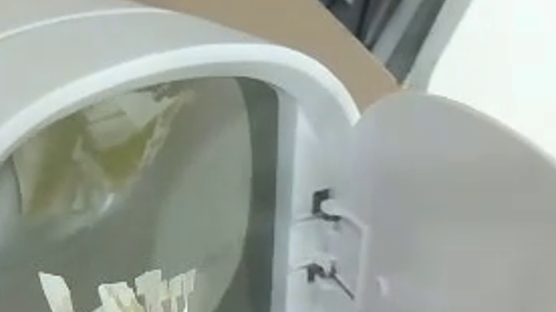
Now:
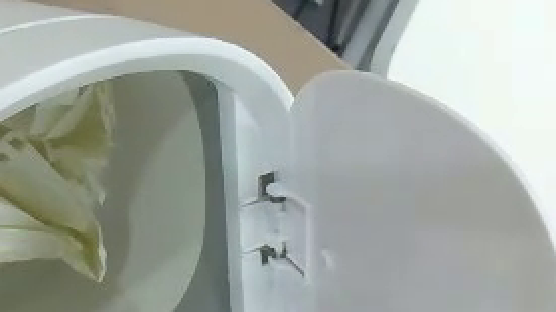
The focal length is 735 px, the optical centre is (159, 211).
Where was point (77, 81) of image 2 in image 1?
[140, 82]
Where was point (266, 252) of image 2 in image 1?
[314, 270]
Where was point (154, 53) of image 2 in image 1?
[224, 58]
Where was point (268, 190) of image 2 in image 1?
[323, 207]
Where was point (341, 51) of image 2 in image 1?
[367, 52]
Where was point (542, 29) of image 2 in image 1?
out of view
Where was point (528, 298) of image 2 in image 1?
out of view
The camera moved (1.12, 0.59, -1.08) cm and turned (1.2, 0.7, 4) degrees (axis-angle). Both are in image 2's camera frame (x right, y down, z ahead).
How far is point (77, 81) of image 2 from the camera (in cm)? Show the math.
Same point in image 1: (140, 82)
Lens distortion: small
With the camera's turn undone = (140, 82) rotated by (-1.2, -0.7, -4) degrees = (123, 100)
Shift in x = 123 - 77 = 46 px
Pixels from centre = 123 - 159 = -36 px
Depth = (focal length * move right - pixels from centre * move ahead) / shift = (735 * 1.12 - (-36) * (-1.08)) / 46 = (823.2 - 38.88) / 46 = 784.32 / 46 = 17.1 cm
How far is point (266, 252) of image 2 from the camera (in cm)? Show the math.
Same point in image 1: (314, 270)
Lens distortion: small
With the camera's turn undone = (314, 270) rotated by (-1.2, -0.7, -4) degrees = (309, 275)
Shift in x = 309 - 266 = 43 px
Pixels from centre = 309 - 159 = 150 px
Depth = (focal length * move right - pixels from centre * move ahead) / shift = (735 * 1.12 - 150 * (-1.08)) / 43 = (823.2 - (-162)) / 43 = 985.2 / 43 = 22.9 cm
